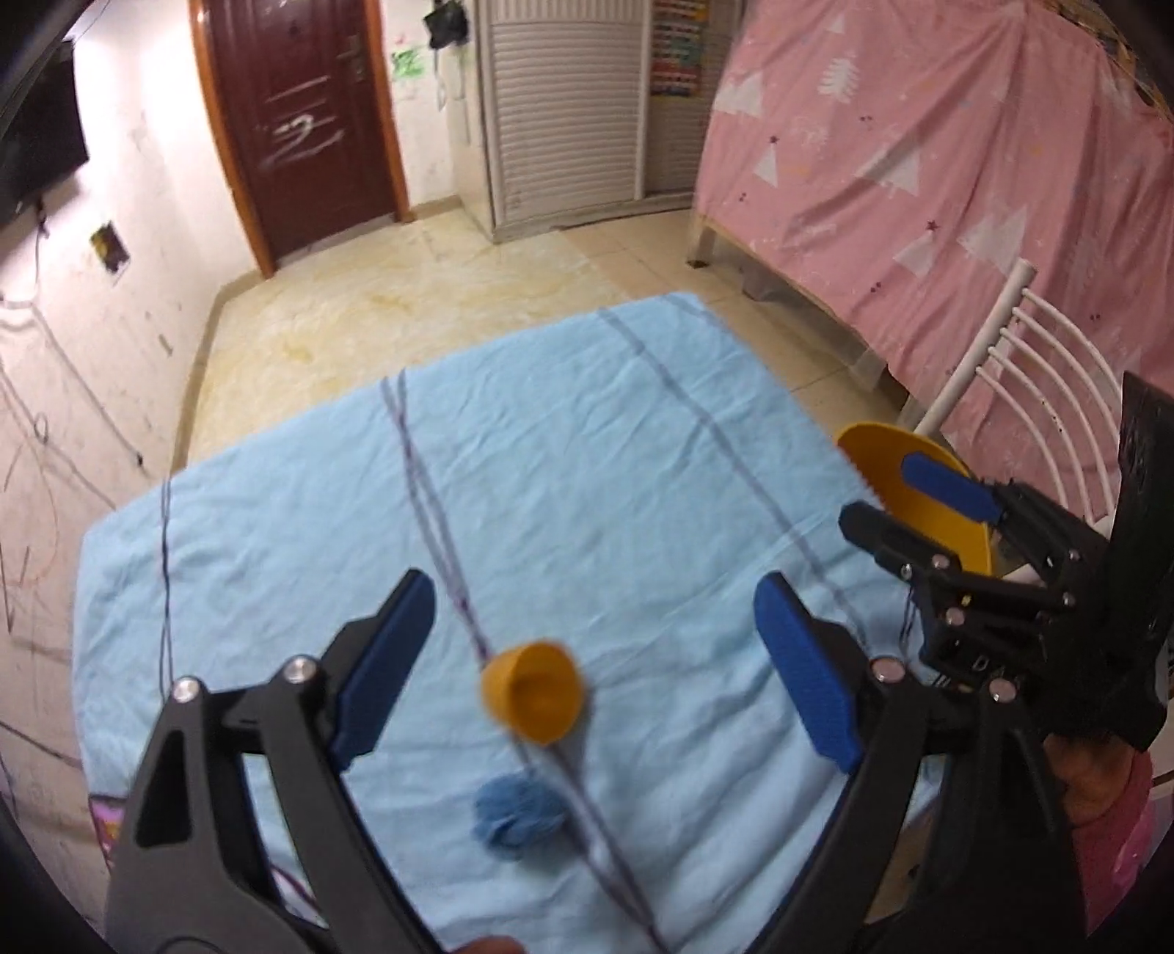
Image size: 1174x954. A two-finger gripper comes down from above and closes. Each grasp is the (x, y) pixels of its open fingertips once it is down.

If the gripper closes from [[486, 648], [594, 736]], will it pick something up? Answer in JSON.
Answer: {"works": true}

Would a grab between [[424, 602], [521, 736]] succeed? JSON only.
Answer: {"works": false, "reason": "finger_hits_object"}

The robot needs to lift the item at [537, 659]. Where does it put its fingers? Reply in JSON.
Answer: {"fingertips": [[488, 743], [592, 644]]}

